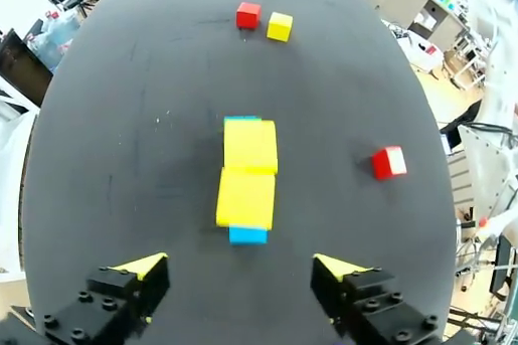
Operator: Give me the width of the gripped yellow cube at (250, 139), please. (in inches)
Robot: 1.2 inches
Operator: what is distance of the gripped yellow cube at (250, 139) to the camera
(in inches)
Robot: 4.9 inches
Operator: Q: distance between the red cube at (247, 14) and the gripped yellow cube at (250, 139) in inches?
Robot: 9.4 inches
